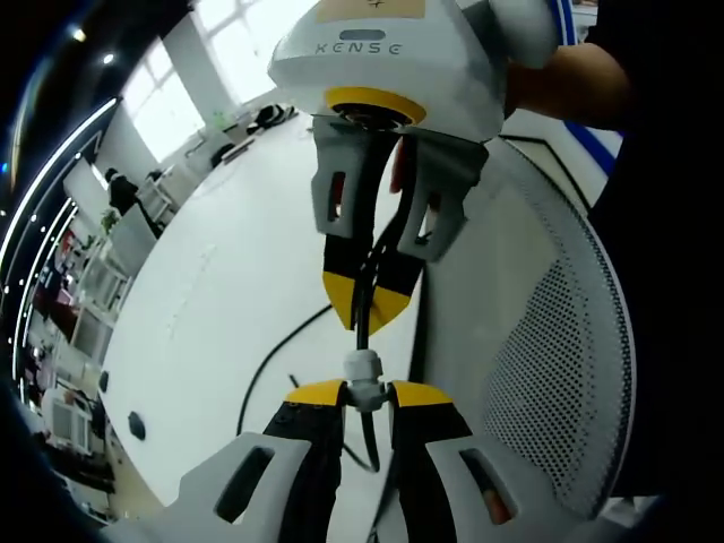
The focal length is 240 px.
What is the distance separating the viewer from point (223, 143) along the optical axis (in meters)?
1.26

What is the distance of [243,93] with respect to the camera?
5.754 ft

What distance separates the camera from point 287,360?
35.0cm

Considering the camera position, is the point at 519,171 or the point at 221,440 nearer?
the point at 519,171

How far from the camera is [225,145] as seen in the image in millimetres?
1220

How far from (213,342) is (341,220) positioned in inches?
17.54

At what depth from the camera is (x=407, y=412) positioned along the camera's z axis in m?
0.08

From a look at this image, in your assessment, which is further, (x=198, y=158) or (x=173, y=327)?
(x=198, y=158)

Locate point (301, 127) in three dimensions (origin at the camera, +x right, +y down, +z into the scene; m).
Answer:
(-0.329, -0.744, 1.034)

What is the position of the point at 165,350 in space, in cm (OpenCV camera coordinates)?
(-50.8, 19.6, 42.9)

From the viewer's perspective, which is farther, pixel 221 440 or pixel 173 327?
pixel 173 327

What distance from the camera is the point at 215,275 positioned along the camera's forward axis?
1.714ft

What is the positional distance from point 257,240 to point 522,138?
8.380 ft

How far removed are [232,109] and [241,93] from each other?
20.0cm

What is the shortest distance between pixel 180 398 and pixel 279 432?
0.51 metres

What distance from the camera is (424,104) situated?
46 millimetres

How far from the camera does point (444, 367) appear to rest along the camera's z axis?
0.28 m
